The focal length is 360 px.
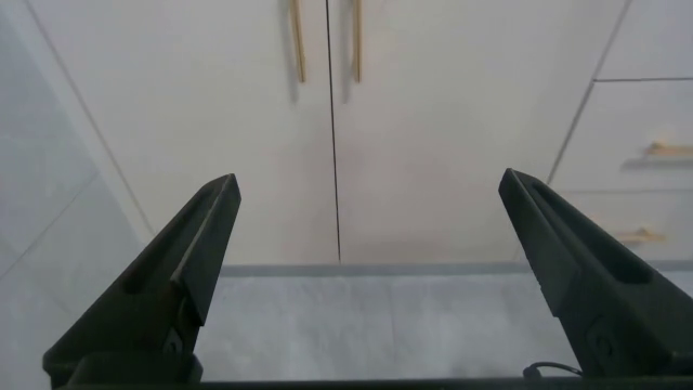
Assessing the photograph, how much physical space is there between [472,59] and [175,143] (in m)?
0.504

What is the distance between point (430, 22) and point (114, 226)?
682mm

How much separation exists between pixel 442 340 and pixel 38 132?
86.4 centimetres

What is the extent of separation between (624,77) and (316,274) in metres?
0.760

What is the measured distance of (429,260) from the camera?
836 millimetres

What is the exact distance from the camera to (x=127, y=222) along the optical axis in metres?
0.735

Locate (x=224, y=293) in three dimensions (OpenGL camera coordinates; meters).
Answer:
(-0.315, -0.245, -0.927)

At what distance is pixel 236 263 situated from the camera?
84.3 cm

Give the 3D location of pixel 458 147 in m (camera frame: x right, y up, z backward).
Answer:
(0.200, 0.091, -0.622)

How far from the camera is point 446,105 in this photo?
56.7 cm

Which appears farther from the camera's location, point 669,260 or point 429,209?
point 669,260

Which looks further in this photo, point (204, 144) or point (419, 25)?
point (204, 144)

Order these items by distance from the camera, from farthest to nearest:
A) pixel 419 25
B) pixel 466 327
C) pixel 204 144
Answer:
1. pixel 466 327
2. pixel 204 144
3. pixel 419 25

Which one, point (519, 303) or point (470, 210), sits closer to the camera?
point (470, 210)

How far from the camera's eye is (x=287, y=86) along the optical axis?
54.5 cm

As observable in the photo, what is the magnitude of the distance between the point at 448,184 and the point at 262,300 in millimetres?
551

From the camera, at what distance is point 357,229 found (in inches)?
30.11

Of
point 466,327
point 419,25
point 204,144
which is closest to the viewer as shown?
point 419,25

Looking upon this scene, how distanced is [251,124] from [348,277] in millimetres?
515

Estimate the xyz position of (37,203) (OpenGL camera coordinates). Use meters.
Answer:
(-0.465, -0.005, -0.529)

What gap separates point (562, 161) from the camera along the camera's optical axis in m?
0.641

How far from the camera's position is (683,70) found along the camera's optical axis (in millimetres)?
529

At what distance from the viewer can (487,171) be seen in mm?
657
